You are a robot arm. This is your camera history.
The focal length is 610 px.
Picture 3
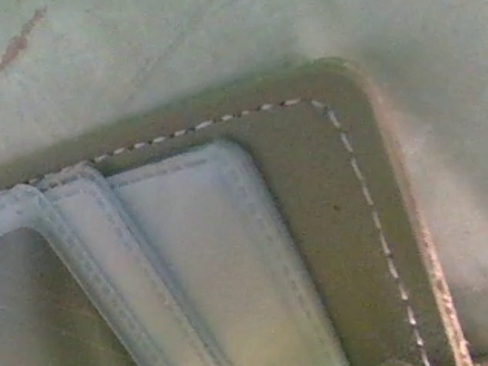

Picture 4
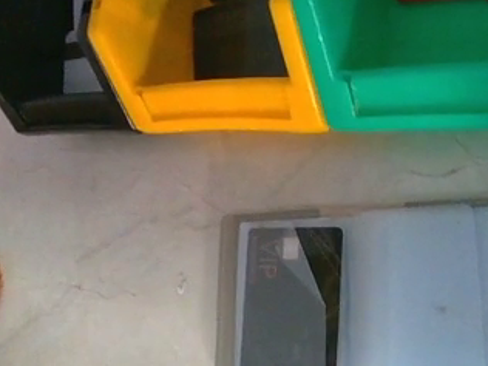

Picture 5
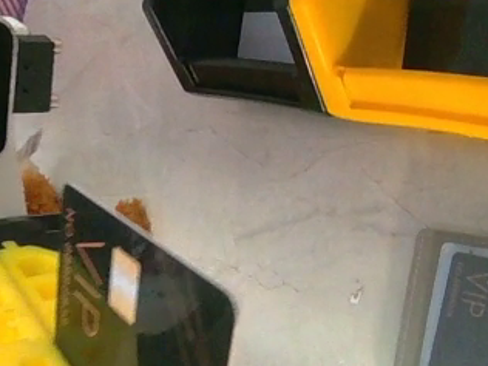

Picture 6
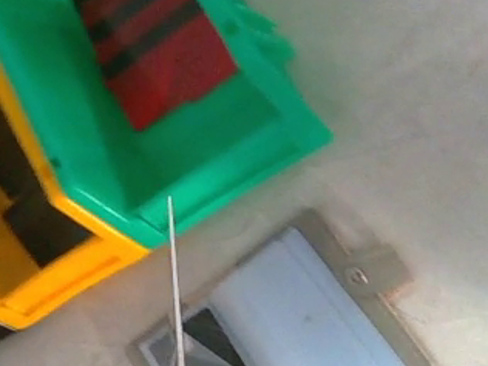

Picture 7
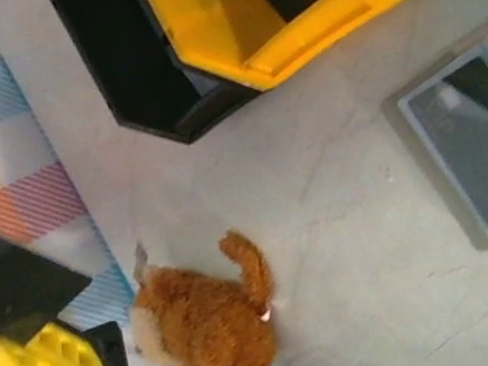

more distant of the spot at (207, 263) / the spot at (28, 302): the spot at (207, 263)
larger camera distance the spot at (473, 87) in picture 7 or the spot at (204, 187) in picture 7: the spot at (204, 187) in picture 7
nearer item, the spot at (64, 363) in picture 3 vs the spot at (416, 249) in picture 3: the spot at (416, 249) in picture 3
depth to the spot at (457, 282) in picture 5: 11.0 inches
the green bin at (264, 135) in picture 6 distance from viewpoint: 11.6 inches
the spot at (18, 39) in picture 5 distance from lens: 6.4 inches
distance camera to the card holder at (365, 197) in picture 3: 2.5 inches
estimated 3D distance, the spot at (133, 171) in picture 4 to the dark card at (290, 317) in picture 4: 5.9 inches
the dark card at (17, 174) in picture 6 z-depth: 15.9 inches
